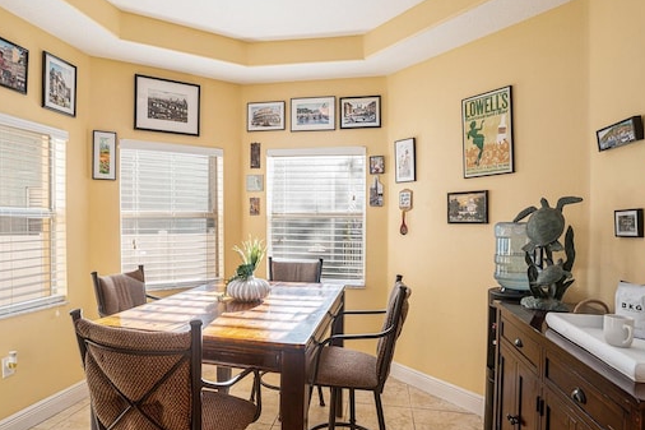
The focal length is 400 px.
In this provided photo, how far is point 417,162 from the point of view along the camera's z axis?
3519mm

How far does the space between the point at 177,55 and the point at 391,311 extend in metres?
2.63

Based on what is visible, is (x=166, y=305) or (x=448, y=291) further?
(x=448, y=291)

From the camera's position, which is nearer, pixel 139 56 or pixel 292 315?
pixel 292 315

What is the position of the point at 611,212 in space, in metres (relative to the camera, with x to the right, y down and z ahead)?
(1.51, -0.01, 2.24)

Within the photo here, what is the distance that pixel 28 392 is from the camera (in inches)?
100

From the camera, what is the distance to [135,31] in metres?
2.98

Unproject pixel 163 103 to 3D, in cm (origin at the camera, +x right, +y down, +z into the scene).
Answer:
(-142, -99, 353)

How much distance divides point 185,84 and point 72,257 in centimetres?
178

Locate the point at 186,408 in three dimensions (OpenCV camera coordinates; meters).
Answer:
(-0.47, 0.67, 1.33)

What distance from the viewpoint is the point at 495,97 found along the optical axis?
2.96m

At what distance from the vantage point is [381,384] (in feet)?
6.69

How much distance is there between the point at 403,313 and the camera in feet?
6.77

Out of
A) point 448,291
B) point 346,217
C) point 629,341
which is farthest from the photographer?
point 346,217

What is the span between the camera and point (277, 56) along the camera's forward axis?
3485 mm

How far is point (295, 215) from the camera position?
396 cm

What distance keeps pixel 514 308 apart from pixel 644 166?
865mm

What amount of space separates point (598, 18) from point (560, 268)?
58.1 inches

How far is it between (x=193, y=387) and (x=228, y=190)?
2.75 metres

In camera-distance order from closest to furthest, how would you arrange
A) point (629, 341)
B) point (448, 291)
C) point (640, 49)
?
point (629, 341) < point (640, 49) < point (448, 291)

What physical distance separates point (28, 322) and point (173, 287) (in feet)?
3.90

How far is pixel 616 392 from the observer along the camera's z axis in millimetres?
1140

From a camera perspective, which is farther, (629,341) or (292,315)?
(292,315)
